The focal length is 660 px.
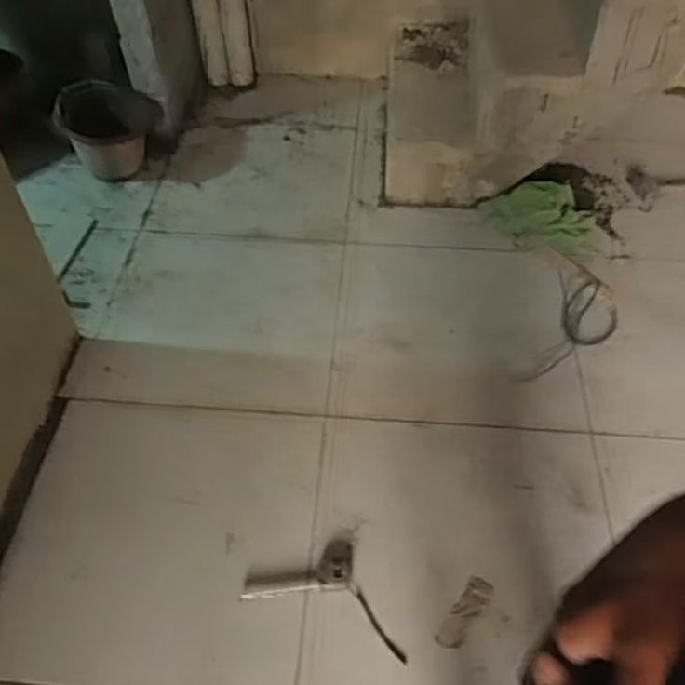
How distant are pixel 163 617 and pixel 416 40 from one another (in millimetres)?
2086

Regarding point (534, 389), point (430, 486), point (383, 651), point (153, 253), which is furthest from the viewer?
point (153, 253)

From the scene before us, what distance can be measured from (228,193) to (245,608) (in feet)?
4.572

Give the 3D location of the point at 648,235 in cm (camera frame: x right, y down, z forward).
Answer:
(95.7, -33.7, 207.5)

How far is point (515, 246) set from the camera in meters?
2.018

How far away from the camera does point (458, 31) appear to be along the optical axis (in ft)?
8.066

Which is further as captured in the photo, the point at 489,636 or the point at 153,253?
the point at 153,253

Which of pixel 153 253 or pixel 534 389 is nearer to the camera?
pixel 534 389

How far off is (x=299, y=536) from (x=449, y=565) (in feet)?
1.044

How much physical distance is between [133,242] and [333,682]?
4.645 feet

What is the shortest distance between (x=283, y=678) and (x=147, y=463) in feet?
1.849

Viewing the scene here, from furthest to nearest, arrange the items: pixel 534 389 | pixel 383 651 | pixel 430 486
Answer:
1. pixel 534 389
2. pixel 430 486
3. pixel 383 651

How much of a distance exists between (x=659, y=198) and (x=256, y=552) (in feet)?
5.569

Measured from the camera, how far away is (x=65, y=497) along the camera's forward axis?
145.5 cm

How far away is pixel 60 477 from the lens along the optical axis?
1492mm

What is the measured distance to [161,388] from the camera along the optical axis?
1664 mm

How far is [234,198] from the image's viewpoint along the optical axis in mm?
2191

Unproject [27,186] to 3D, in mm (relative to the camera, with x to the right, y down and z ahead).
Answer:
(-1068, -528, 2246)

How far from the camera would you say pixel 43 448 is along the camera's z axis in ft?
5.104

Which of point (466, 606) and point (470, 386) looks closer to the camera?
point (466, 606)

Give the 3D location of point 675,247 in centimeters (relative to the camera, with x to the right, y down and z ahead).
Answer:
(103.1, -29.6, 205.4)

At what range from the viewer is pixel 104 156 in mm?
2291

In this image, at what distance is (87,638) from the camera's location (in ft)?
4.153
